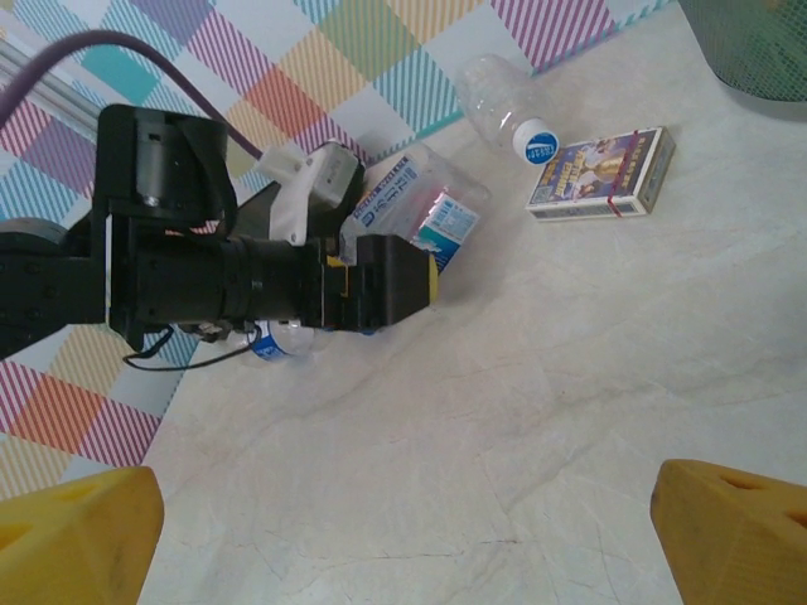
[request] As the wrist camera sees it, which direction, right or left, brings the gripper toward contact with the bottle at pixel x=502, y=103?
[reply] right
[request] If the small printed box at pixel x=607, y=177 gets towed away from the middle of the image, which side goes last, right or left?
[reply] left
